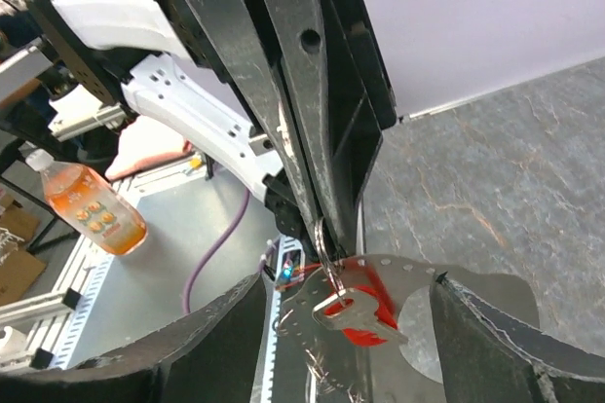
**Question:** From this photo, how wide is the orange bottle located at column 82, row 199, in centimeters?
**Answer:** 8.5

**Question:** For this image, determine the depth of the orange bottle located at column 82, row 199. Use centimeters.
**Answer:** 64.4

